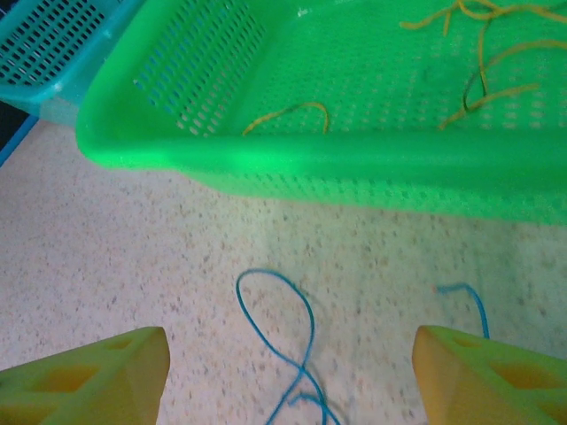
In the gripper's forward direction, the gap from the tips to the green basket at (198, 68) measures 21 centimetres.
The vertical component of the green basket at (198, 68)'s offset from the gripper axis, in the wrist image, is 6 centimetres up.
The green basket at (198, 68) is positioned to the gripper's left.
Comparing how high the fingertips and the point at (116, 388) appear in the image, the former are higher.
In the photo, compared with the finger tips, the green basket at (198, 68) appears higher.
